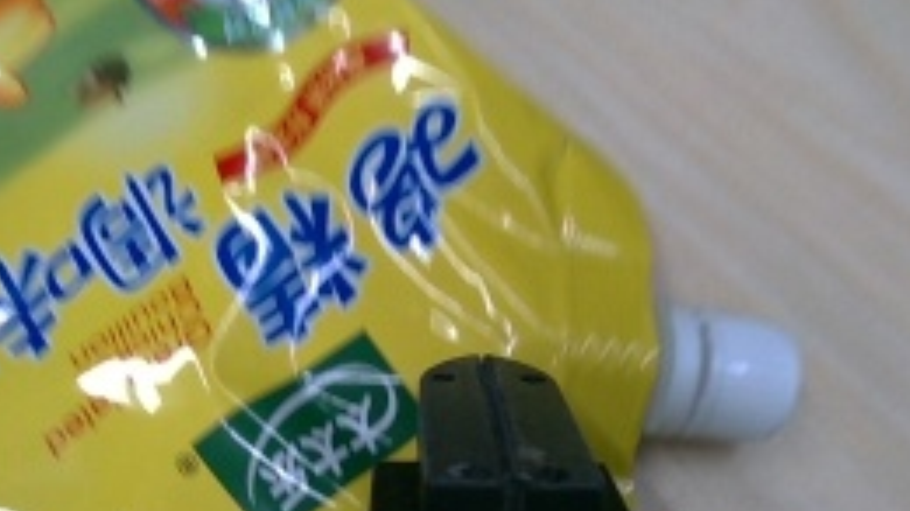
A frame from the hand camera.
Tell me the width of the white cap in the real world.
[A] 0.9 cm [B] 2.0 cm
[B] 2.0 cm
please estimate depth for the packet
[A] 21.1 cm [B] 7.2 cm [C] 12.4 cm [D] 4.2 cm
[C] 12.4 cm
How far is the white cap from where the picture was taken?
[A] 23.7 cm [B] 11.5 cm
[B] 11.5 cm
